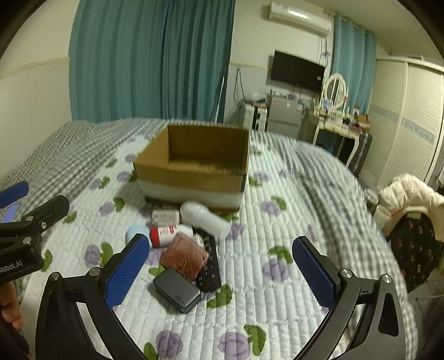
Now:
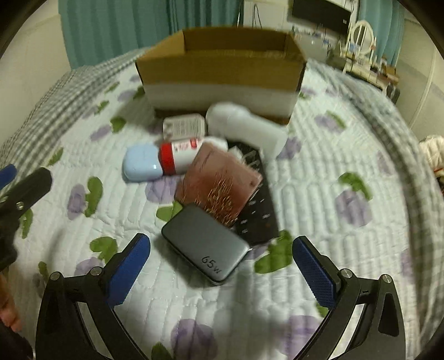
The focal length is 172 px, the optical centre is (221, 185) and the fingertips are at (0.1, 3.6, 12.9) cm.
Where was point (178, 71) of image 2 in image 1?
[162, 178]
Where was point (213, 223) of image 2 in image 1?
[182, 278]
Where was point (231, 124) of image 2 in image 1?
[195, 218]
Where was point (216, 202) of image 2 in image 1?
[184, 267]
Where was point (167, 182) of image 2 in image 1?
[155, 252]
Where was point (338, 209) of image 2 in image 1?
[264, 271]
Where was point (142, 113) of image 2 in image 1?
[136, 196]
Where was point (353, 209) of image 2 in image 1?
[275, 271]
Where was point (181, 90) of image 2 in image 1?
[164, 189]
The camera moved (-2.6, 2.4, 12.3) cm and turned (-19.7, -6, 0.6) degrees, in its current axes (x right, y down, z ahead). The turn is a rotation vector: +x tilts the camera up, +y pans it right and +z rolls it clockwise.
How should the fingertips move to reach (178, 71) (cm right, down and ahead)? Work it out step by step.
Same point in image 1: (162, 178)
Lens distortion: too large to triangulate
Depth by eye ≈ 17.1 cm
Right of the camera ≈ -5.3 cm
Down from the camera ≈ -14.0 cm
From the fingertips = (right, down, depth) - fingertips = (-5.3, -14.0, 17.1) - (0.1, 3.6, 12.9) = (-5.4, -17.6, 4.2) cm
Between the fingers? no
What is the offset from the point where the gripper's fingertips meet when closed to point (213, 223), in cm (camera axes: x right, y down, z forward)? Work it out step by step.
Same point in image 1: (182, 278)
Lens distortion: too large to triangulate
Depth by eye ≈ 13.6 cm
Right of the camera = (x - centre x) · depth / focal length = (213 - 221) · 13.6 / 172 = -0.6 cm
Down from the camera = (y - centre y) · depth / focal length = (223 - 185) · 13.6 / 172 = 3.0 cm
From the fingertips = (right, down, depth) - fingertips = (-0.6, 3.0, 13.6) - (0.1, 3.6, 12.9) = (-0.7, -0.6, 0.7) cm
Between the fingers? maybe
